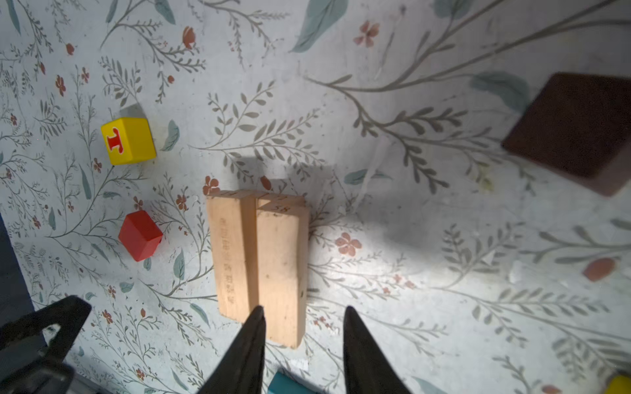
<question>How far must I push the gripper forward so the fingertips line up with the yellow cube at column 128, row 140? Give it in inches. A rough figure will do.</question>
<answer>4 inches</answer>
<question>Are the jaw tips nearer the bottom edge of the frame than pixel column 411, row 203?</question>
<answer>Yes</answer>
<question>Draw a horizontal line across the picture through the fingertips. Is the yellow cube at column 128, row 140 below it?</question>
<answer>No</answer>
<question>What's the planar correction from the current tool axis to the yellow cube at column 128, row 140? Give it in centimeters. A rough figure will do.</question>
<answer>Left 13 centimeters, up 5 centimeters</answer>
